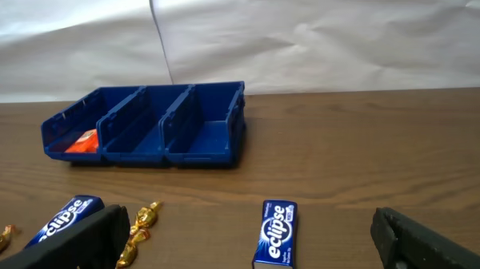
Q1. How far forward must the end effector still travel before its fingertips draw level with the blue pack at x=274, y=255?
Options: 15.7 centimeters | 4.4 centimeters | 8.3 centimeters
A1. 8.3 centimeters

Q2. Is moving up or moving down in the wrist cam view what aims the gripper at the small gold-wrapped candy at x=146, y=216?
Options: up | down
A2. down

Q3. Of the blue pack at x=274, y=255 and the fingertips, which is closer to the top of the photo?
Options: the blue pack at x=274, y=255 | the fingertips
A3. the fingertips

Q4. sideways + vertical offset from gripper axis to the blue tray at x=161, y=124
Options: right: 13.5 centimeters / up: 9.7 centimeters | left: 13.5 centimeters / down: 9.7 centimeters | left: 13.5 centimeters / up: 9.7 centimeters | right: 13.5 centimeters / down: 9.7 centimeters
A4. left: 13.5 centimeters / down: 9.7 centimeters

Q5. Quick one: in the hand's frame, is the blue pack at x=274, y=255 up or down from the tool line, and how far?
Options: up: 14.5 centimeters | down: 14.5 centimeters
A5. down: 14.5 centimeters

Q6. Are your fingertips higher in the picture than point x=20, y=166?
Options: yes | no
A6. no

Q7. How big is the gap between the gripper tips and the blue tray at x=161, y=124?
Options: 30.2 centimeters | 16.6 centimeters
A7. 30.2 centimeters

